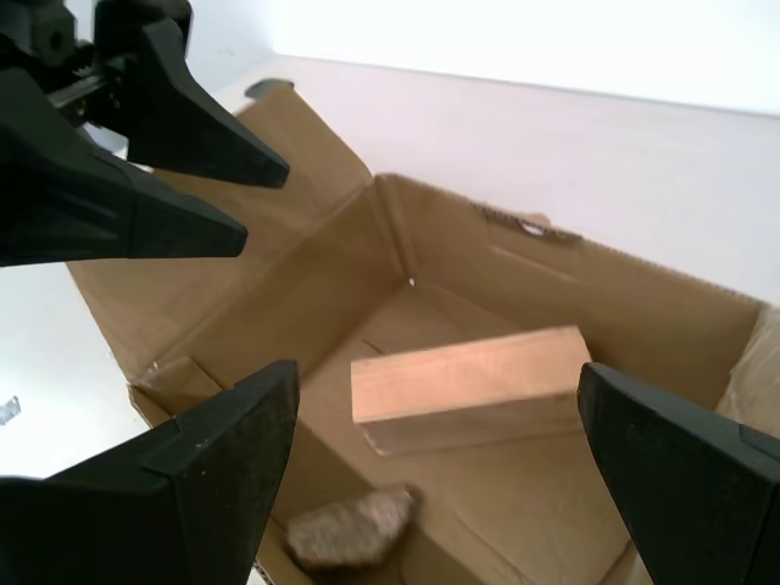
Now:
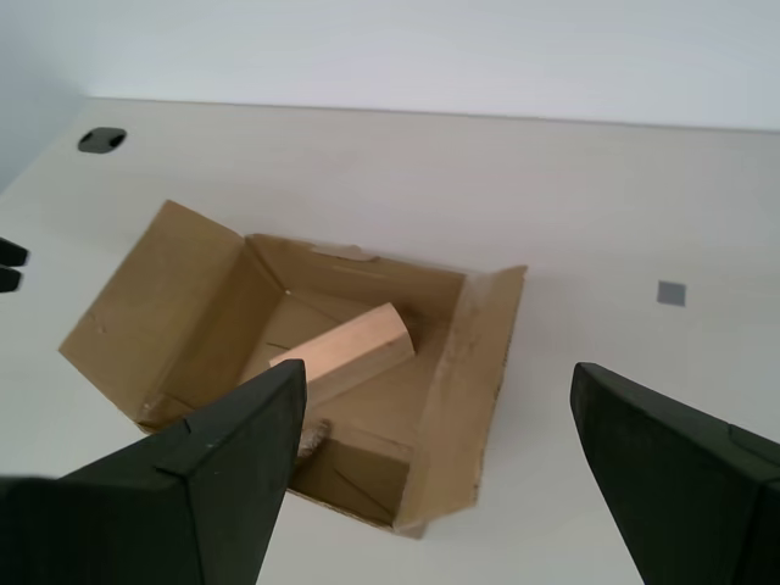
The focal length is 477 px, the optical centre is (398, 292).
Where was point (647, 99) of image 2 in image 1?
out of view
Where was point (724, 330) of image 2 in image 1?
out of view
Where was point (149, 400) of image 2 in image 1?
[162, 358]
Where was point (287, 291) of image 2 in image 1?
[410, 280]
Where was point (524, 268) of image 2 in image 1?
out of view
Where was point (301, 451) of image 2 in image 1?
[355, 527]
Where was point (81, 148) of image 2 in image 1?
[247, 93]
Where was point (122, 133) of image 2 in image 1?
[290, 85]
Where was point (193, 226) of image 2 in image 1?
[308, 133]
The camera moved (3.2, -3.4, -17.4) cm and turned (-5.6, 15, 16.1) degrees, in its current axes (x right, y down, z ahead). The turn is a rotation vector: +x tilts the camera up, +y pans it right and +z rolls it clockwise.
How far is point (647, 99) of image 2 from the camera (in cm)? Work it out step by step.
In image 1: out of view, so can't triangulate
Estimated depth ≈ 54.6 cm
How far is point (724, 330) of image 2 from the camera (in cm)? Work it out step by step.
In image 1: out of view, so can't triangulate
Estimated depth ≈ 43.2 cm
